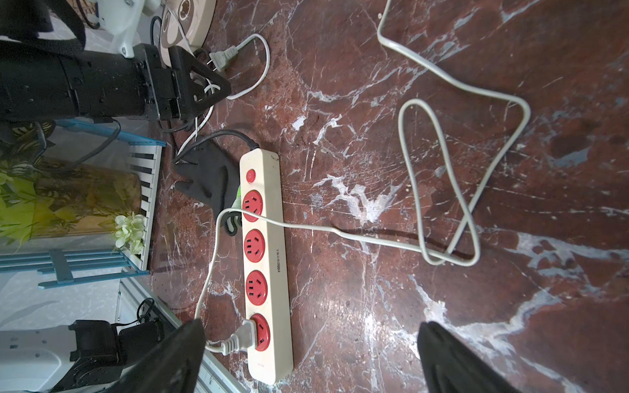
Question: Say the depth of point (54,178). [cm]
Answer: 44.1 cm, roughly.

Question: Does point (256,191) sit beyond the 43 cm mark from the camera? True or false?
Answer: false

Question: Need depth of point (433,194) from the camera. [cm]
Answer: 18.9 cm from the camera.

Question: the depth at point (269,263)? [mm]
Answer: Depth: 254 mm.

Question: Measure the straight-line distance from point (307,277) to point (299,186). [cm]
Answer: Straight line: 9.8 cm.

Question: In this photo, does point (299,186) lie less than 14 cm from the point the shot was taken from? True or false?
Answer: false

